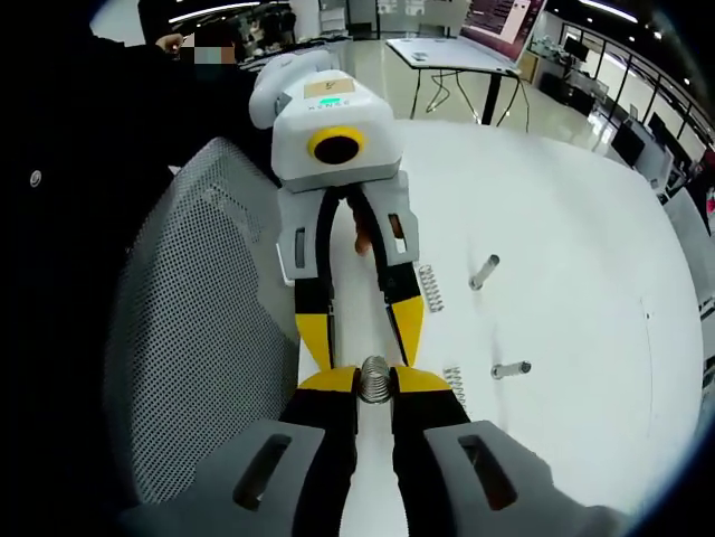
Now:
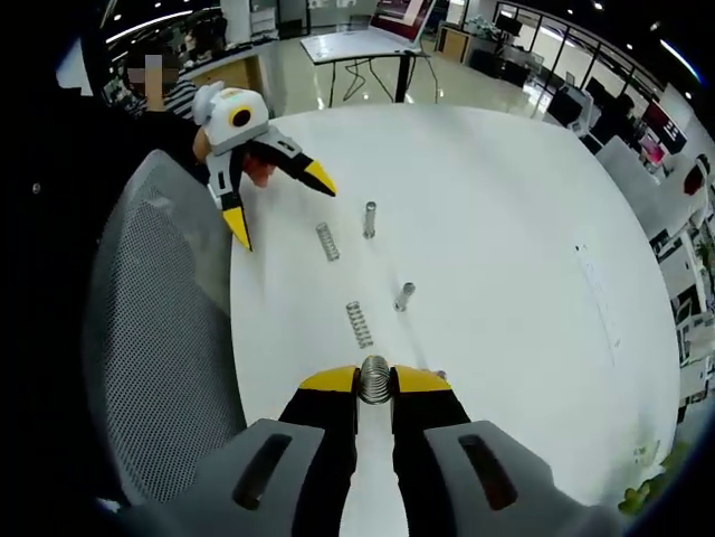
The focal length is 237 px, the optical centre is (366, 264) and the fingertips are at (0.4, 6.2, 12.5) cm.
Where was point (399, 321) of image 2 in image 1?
[495, 391]
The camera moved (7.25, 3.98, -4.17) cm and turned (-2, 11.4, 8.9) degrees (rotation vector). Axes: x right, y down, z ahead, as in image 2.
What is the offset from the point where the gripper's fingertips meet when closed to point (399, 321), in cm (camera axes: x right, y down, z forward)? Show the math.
Same point in image 1: (495, 391)
Lens distortion: too large to triangulate
Depth by eye ≈ 26.5 cm
Right of the camera ≈ 3.8 cm
Down from the camera ≈ 6.5 cm
Offset = (right, down, depth) - fingertips = (3.8, 6.5, 26.5) - (0.4, 6.2, 12.5) = (3.4, 0.3, 14.0) cm
Between the fingers? no
